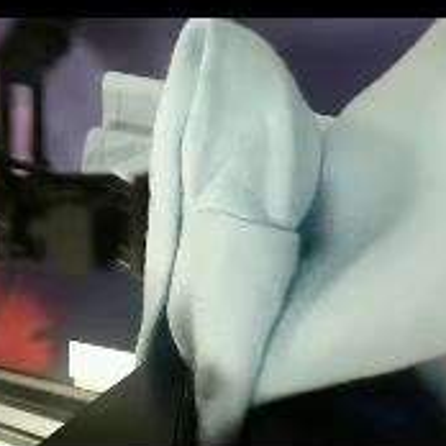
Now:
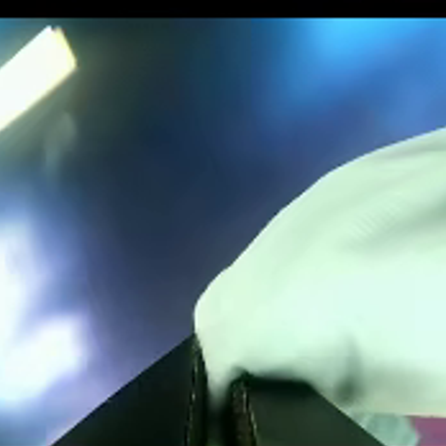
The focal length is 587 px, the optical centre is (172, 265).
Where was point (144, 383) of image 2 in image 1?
on the gripper
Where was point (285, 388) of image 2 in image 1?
on the gripper
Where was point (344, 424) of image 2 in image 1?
on the gripper
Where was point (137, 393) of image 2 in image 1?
on the gripper
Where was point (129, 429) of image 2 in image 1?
on the gripper
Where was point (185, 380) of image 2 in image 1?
on the gripper
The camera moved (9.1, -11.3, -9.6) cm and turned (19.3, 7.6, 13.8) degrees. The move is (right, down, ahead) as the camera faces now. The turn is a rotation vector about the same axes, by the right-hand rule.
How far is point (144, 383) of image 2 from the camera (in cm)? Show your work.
Same point in image 1: it moves with the camera, so can't triangulate
Depth by eye ≈ 12.9 cm
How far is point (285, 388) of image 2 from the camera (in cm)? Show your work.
Same point in image 1: it moves with the camera, so can't triangulate
Depth by eye ≈ 12.7 cm
